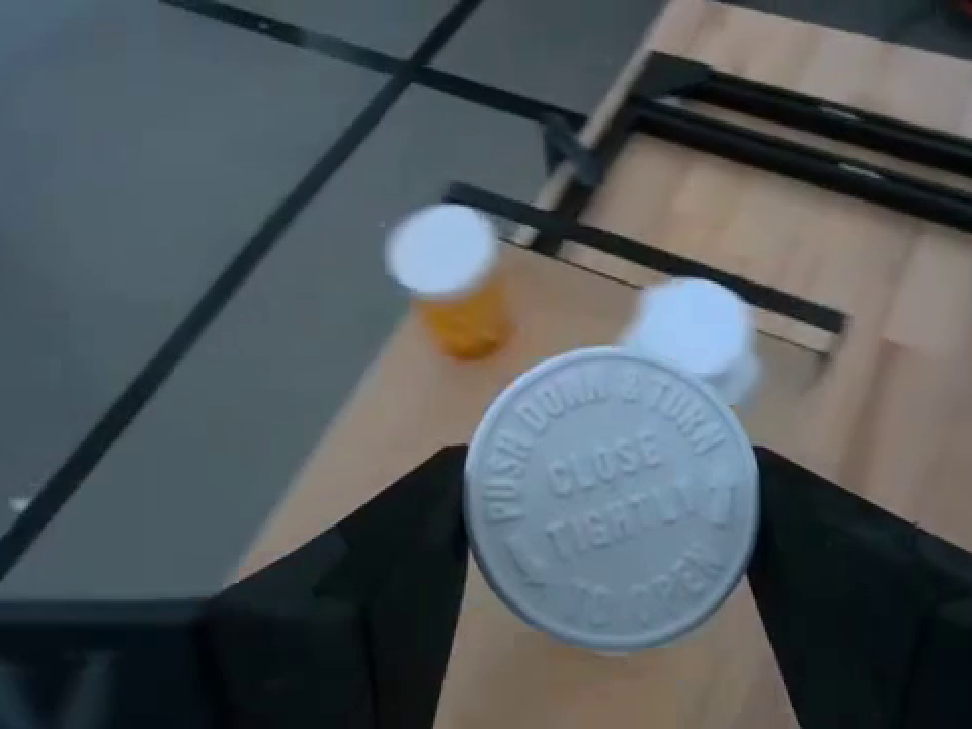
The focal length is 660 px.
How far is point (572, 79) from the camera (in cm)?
181.4
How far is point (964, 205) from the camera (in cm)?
49.6
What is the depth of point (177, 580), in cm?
129.6
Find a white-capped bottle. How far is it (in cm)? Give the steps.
Pixel: (612, 497)
Edges: (611, 347), (611, 651)
Size in pixels = 651 - 347 = 304 px
Real size ≈ 4.4 cm
Distance = focal length × real size / size in pixels = 660 × 4.4 / 304 = 9.6 cm
